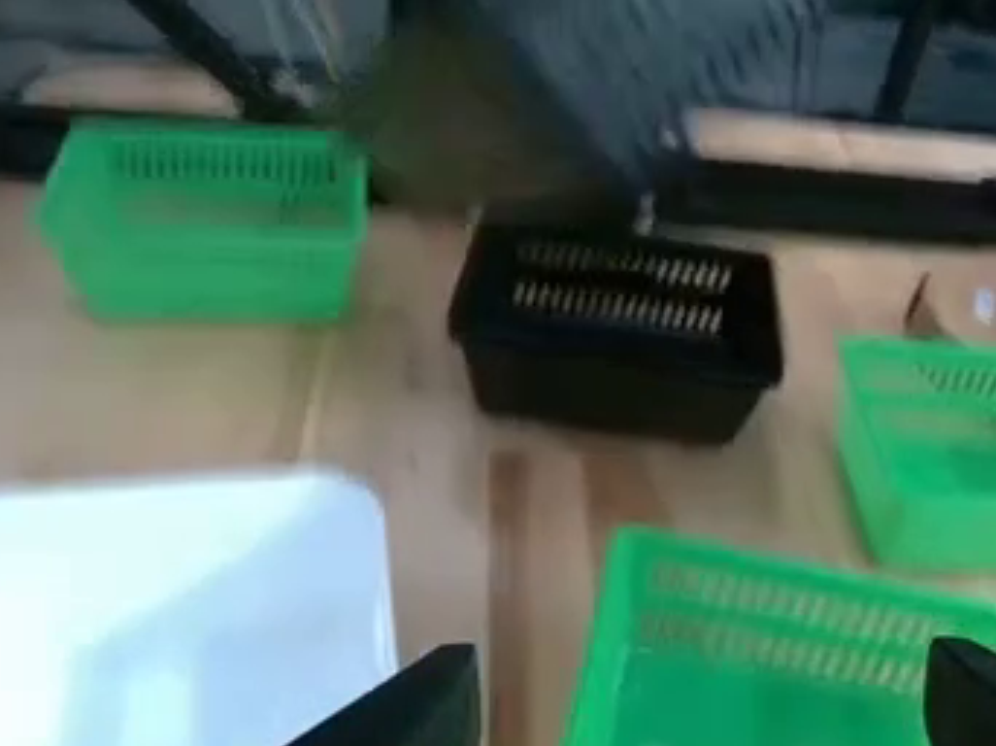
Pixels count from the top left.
The true length of the black basket @ x=653, y=295, not its pixel size, is 16 centimeters.
The image puts the black basket @ x=653, y=295 at a depth of 48 centimeters.
